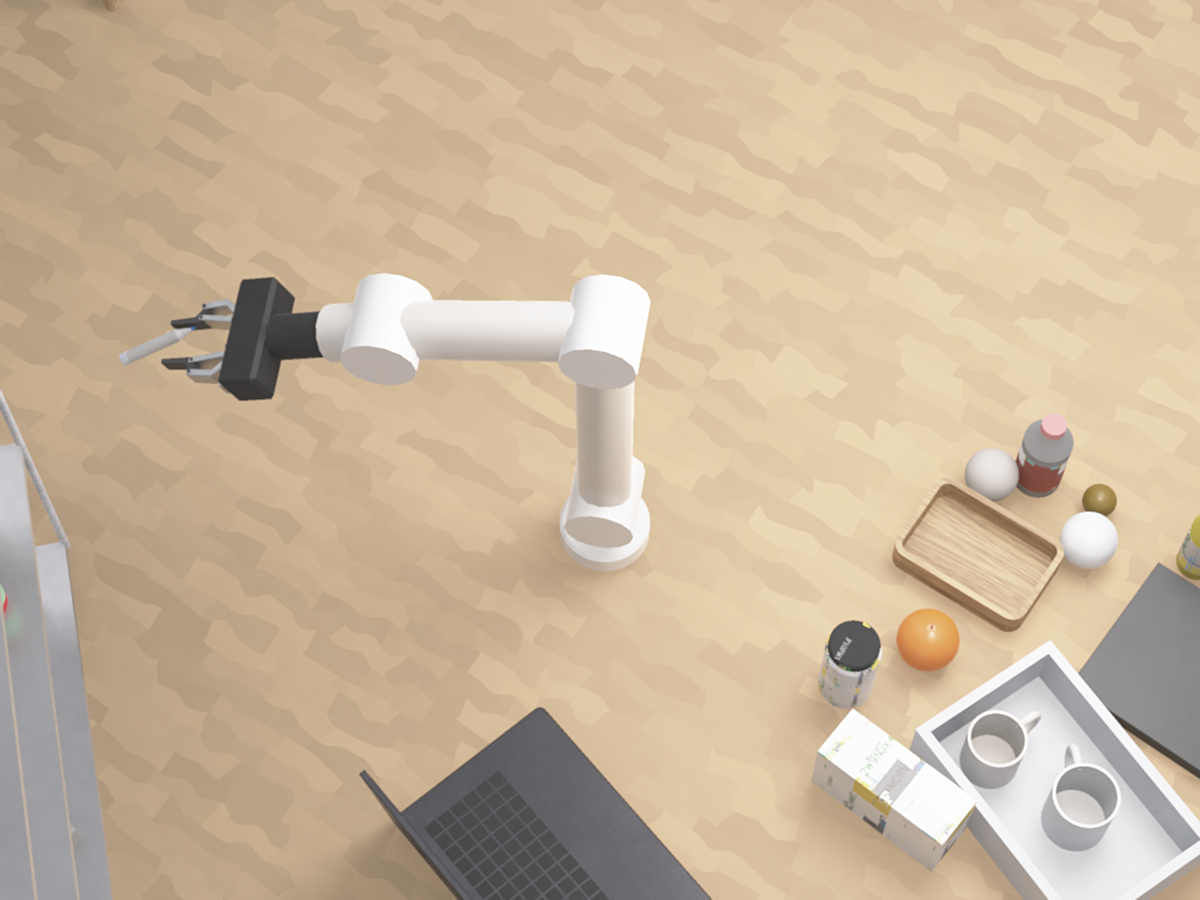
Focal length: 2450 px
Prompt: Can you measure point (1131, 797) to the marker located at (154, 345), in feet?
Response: Roughly 4.1 feet

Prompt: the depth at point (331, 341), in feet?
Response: Roughly 8.8 feet

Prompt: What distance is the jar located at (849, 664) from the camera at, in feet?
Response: Roughly 9.3 feet

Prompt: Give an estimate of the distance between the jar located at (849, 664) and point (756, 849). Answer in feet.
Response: Roughly 0.8 feet

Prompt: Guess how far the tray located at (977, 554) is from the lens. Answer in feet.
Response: Roughly 9.9 feet

